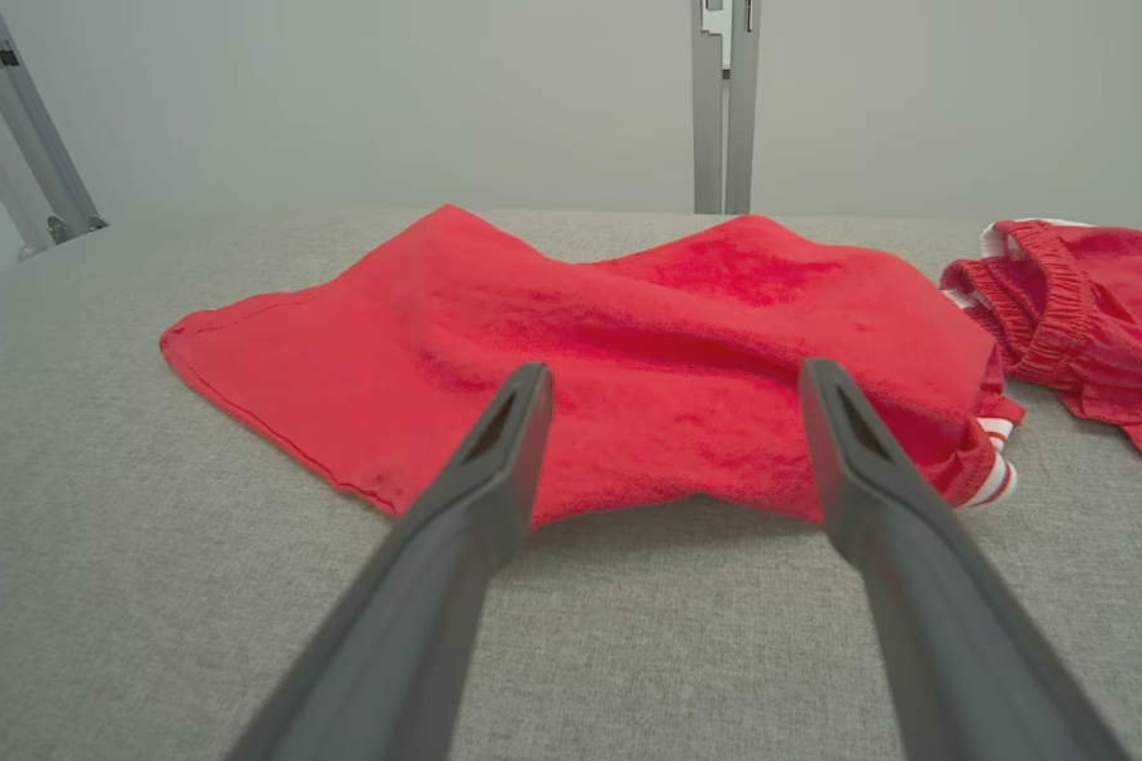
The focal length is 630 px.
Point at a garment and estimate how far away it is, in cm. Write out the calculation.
Position in the image: (357, 365)
Edges: (163, 354), (1002, 382)
Span in the image = sqrt((1002 - 163)^2 + (382 - 354)^2) = 839 px
Actual span ≈ 42.8 cm
Depth = focal length * actual span / span in the image = 630 * 42.8 / 839 = 32.1 cm
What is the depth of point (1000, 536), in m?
0.236
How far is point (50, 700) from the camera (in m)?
0.210
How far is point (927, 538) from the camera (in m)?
0.072
